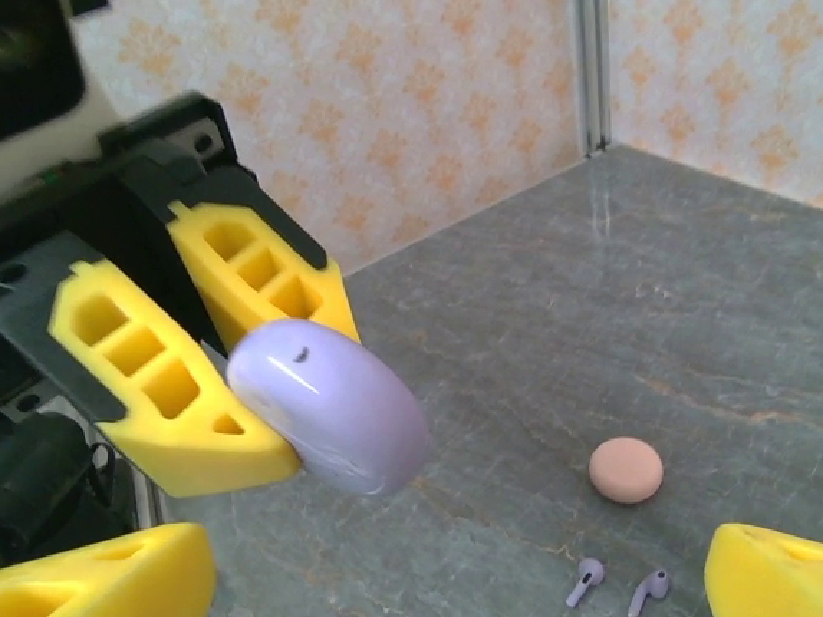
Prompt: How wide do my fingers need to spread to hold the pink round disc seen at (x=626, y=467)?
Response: 4.9 centimetres.

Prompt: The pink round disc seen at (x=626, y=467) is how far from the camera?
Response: 38.4 centimetres.

